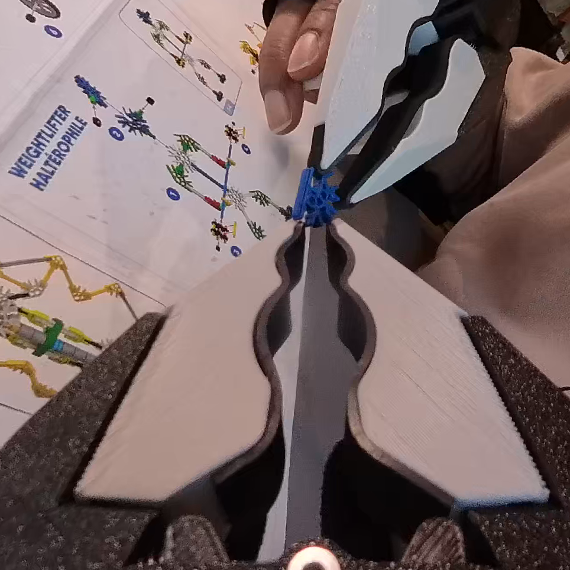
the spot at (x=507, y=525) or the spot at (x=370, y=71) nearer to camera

spot at (x=507, y=525)

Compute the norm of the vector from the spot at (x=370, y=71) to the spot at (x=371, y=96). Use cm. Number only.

0.8

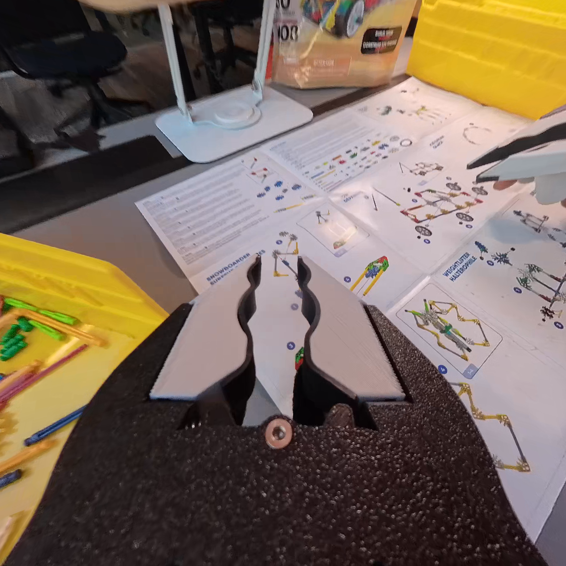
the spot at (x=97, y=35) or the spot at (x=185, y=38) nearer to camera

spot at (x=97, y=35)

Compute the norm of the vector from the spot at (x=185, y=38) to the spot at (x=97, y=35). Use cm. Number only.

153.4

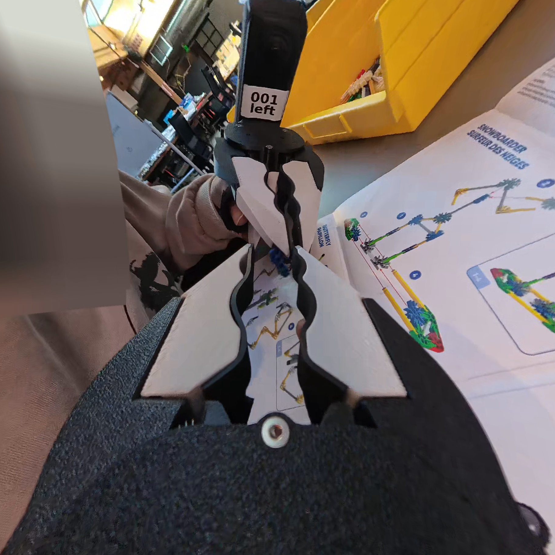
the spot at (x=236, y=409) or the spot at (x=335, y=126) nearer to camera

spot at (x=236, y=409)

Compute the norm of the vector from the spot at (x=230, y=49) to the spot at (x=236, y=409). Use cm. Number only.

668.6

